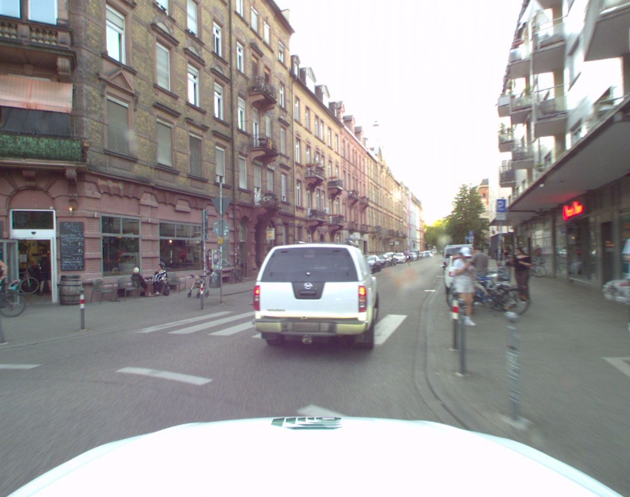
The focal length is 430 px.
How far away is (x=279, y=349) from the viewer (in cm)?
621

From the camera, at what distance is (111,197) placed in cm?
1538

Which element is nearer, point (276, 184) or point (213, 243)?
point (213, 243)

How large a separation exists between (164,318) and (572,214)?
16025mm

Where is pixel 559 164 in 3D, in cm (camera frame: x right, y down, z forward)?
(630, -215, 1137)

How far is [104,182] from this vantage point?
593 inches

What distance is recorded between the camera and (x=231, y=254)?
23772 millimetres

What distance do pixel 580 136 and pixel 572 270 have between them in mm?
12013

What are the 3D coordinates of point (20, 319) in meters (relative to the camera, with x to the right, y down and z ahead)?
(-7.52, 1.81, 10.63)

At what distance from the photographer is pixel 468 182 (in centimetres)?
7094

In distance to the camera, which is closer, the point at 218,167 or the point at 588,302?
the point at 588,302

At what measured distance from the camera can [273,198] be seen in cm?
2718

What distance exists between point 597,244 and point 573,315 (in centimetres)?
707

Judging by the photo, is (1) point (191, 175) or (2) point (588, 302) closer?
(2) point (588, 302)

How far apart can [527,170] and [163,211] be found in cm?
2151

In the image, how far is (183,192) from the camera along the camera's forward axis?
19.5 metres

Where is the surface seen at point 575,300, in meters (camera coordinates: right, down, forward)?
(7.06, 1.41, 11.90)

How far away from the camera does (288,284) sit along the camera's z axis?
6.37 meters

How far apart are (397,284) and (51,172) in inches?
601

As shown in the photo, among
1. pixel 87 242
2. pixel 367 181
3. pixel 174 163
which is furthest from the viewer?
pixel 367 181

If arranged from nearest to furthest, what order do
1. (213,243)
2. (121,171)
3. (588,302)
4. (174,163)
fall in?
(588,302) → (121,171) → (174,163) → (213,243)

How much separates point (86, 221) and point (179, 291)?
5.21 m

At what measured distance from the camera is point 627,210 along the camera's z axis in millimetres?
12123
